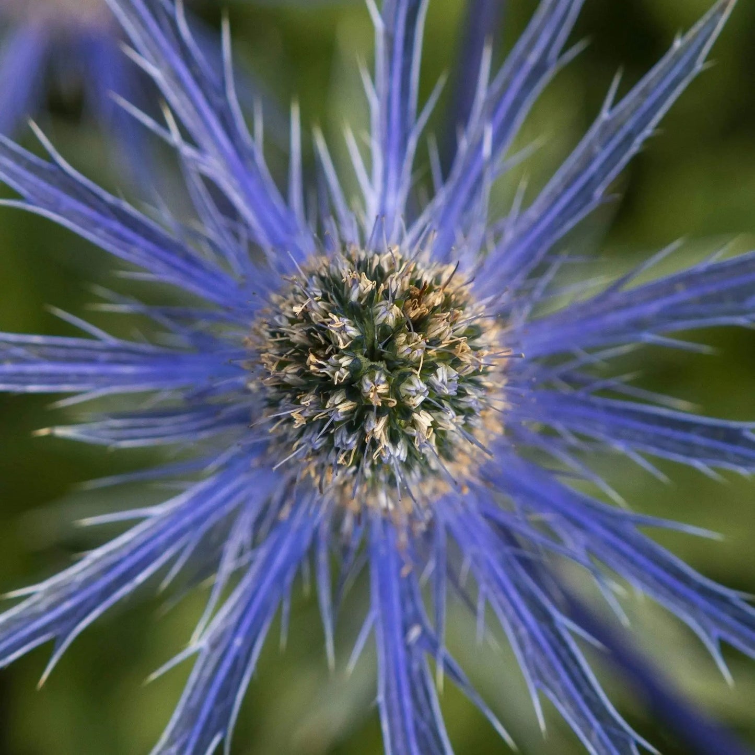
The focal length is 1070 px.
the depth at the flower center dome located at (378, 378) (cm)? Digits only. 7.9
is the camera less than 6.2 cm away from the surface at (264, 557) no
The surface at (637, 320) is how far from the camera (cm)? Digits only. 8.3
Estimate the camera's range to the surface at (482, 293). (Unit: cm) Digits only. 8.9
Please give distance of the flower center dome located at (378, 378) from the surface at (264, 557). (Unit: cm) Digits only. 1.8
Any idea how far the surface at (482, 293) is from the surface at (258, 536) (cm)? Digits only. 2.7
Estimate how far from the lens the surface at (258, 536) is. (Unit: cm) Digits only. 8.7
